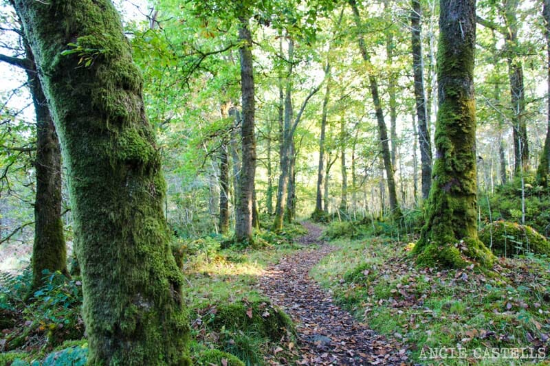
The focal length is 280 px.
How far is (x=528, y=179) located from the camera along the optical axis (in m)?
10.6

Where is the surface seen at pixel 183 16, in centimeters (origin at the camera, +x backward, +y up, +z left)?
(-912, 541, 295)

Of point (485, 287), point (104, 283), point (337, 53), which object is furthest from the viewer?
point (337, 53)

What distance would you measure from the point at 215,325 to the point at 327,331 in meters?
1.92

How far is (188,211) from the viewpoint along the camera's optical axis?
16.4 metres

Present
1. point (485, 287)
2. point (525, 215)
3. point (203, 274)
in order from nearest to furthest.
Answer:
point (485, 287), point (203, 274), point (525, 215)

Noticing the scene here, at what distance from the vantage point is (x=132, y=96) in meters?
2.14

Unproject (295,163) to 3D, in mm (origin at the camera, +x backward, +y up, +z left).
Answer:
(-30062, 2125, -2235)

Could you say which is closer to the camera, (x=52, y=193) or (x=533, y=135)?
(x=52, y=193)

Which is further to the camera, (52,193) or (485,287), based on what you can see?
(52,193)

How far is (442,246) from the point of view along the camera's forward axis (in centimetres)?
579

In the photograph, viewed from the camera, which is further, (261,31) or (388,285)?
(261,31)

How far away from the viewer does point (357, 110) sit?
50.5 ft

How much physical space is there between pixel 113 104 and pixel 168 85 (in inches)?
320

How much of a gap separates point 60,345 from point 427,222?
6.48 meters

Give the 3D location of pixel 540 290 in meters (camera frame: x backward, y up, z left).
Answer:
(-3.99, -1.53, -3.76)

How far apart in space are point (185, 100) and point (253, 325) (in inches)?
332

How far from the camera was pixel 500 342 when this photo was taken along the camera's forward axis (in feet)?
10.8

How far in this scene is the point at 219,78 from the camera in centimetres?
1079

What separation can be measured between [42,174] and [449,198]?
839 cm

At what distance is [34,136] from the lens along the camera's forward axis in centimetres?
620

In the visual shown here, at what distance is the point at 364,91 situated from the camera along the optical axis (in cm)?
1422

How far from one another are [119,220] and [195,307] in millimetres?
2658
